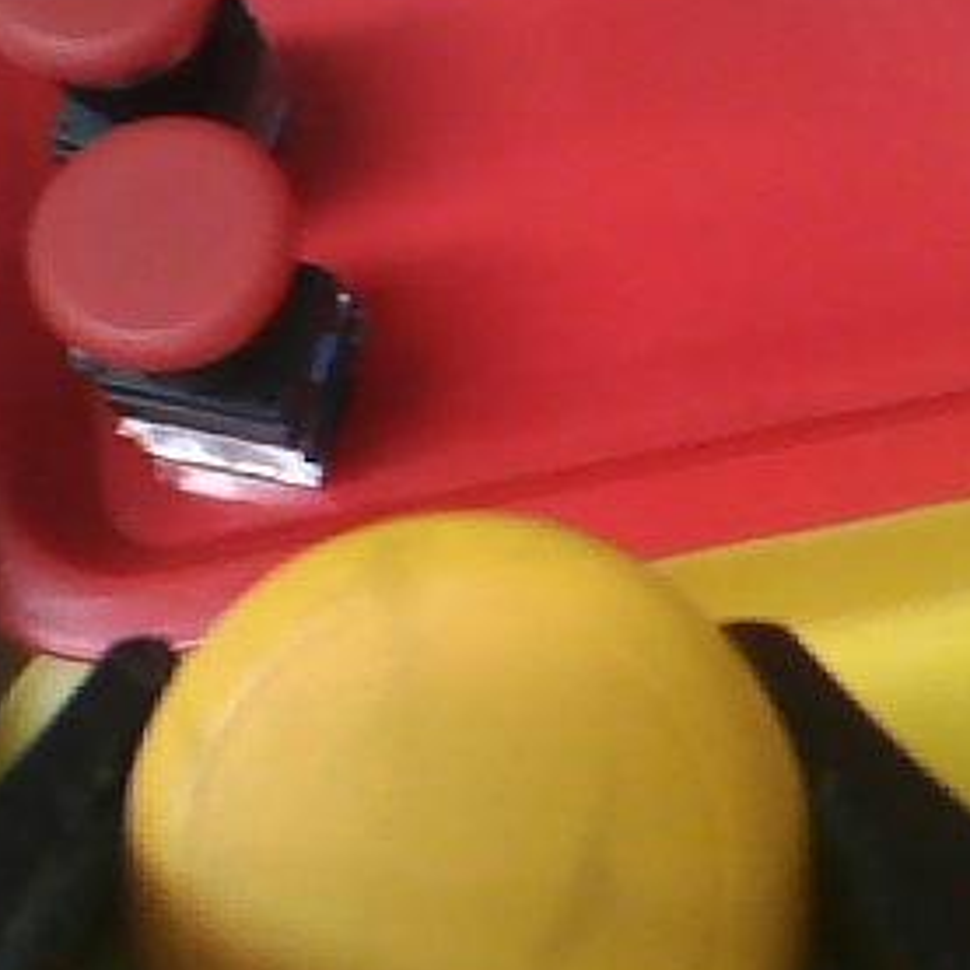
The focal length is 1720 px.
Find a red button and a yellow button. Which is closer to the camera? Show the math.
Red button: at (162, 264), depth ≈ 24.3 cm
Yellow button: at (467, 807), depth ≈ 9.3 cm
Depths: 9.3 < 24.3
Answer: yellow button
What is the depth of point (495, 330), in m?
0.31
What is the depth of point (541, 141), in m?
0.33
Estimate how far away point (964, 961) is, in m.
0.07
